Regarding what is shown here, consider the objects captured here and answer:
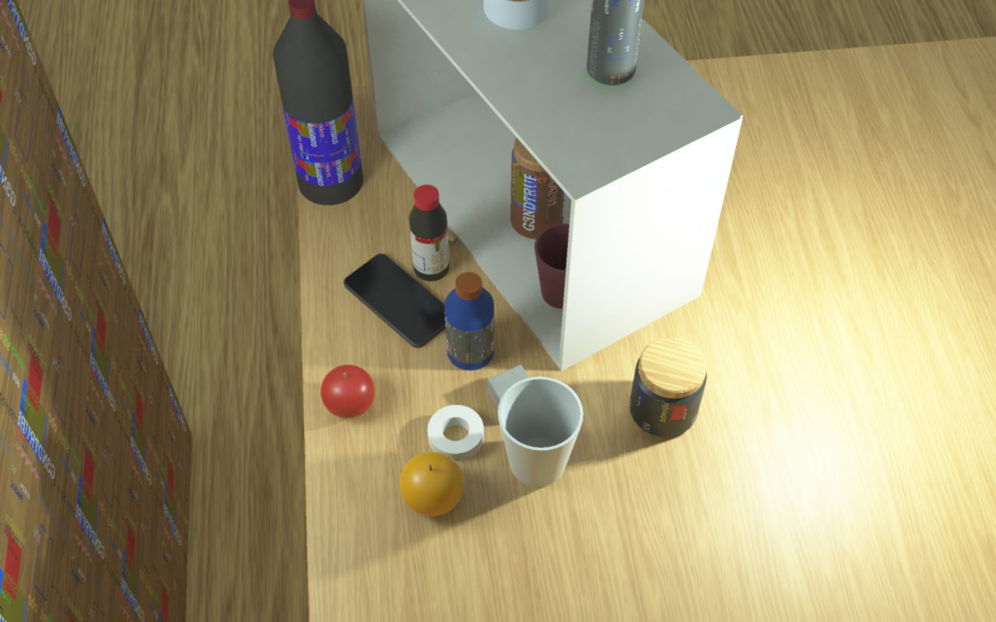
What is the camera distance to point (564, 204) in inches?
62.24

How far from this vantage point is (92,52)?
3163mm

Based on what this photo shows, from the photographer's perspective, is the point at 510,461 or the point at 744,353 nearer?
the point at 510,461

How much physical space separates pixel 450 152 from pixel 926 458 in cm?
72.8

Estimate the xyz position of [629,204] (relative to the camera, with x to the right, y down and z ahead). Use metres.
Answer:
(0.137, -0.112, 1.295)

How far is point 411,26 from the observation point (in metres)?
1.59

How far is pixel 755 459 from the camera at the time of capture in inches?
55.96

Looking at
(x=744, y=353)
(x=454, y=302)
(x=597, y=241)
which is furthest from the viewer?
(x=744, y=353)

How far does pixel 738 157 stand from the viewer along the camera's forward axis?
1.69 metres

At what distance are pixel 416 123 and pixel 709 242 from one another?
18.87 inches

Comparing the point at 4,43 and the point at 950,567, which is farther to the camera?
the point at 4,43

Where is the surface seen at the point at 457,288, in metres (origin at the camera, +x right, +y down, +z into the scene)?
(-0.046, -0.025, 1.390)

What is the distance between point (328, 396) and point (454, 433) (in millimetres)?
153

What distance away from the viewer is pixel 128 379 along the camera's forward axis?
2018mm

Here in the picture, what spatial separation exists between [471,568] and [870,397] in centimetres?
51.9

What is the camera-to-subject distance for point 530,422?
1409mm

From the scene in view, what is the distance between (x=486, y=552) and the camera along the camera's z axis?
1354 mm
